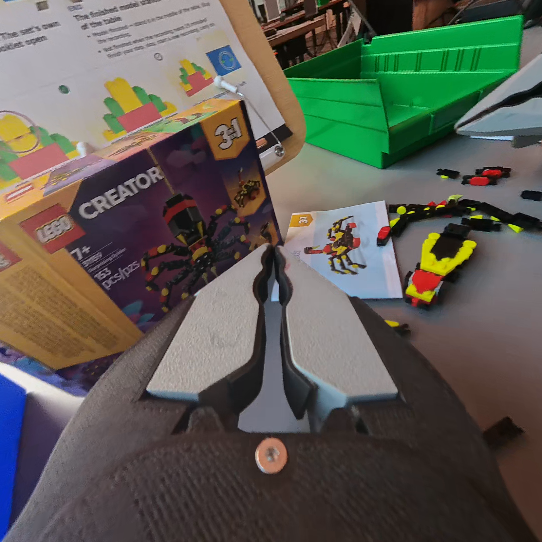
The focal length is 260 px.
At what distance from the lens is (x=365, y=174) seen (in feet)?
1.127

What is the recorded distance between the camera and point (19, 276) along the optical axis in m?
0.139

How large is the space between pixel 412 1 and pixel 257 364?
1.017m

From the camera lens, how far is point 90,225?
0.495 ft

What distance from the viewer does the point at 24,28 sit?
0.201 m

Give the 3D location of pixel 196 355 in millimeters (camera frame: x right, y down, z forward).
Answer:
(-21, 24, 74)

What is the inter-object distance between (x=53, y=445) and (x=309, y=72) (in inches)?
24.27

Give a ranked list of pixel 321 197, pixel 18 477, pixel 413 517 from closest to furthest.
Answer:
pixel 413 517
pixel 18 477
pixel 321 197

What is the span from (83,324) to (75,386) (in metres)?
0.055

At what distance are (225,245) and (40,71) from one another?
19.2cm

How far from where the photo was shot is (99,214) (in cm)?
15.1

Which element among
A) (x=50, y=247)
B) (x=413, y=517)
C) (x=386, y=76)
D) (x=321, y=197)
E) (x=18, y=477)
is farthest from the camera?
(x=386, y=76)

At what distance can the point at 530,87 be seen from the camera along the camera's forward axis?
18.9 centimetres

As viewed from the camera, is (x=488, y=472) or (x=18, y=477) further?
(x=18, y=477)

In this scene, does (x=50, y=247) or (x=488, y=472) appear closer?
(x=488, y=472)

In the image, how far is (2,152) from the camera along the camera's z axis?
0.645ft

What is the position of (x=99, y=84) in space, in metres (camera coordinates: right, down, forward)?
(-0.144, -0.157, 0.224)

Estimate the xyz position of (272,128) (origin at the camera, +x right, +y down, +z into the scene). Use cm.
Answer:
(0.2, -16.1, 29.9)

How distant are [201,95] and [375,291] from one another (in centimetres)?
25.1

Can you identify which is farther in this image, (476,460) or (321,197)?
(321,197)

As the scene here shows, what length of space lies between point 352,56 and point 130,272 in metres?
0.585

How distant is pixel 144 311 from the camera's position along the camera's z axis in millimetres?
195

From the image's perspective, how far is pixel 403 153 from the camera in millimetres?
335
